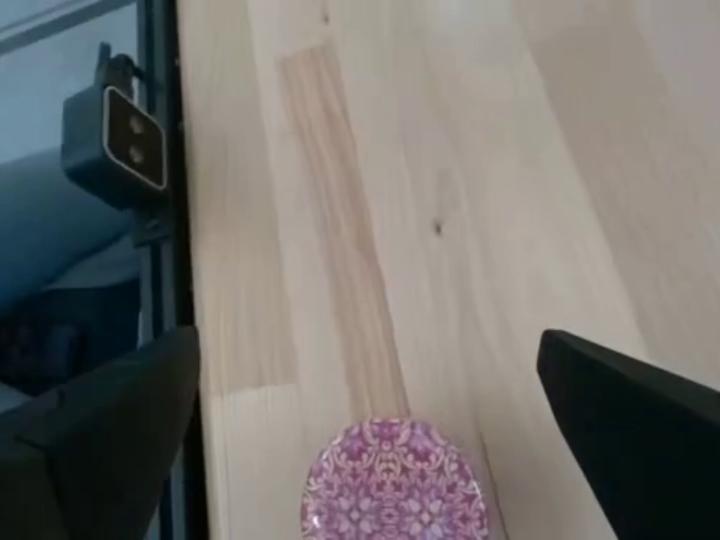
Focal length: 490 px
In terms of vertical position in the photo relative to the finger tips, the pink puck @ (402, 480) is further down.
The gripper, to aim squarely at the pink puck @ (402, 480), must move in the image down.
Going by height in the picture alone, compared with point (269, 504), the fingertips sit higher.
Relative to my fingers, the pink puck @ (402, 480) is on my right.
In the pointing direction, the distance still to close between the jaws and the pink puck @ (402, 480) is 23 millimetres.
